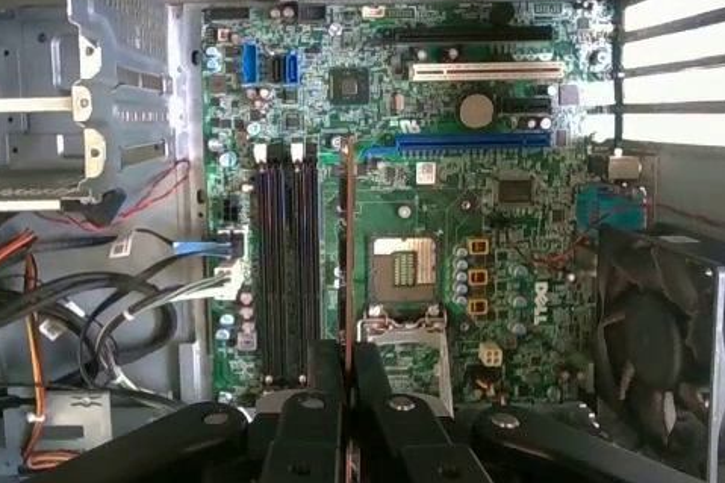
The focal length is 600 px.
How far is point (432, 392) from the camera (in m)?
0.373
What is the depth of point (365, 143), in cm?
35.7
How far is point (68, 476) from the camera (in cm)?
8.9
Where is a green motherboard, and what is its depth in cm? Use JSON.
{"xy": [457, 94], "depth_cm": 35.3}
